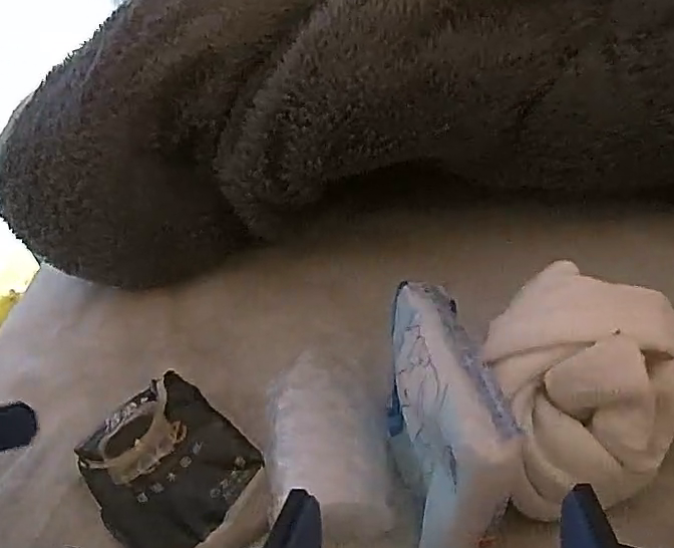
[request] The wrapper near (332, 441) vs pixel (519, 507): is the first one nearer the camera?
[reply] no
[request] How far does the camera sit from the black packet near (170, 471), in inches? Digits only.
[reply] 7.6
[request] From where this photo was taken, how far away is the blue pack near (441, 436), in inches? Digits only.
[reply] 5.4
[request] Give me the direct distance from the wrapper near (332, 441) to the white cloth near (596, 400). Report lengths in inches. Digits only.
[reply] 3.0
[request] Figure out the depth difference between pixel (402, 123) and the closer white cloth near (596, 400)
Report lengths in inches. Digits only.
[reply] 3.6
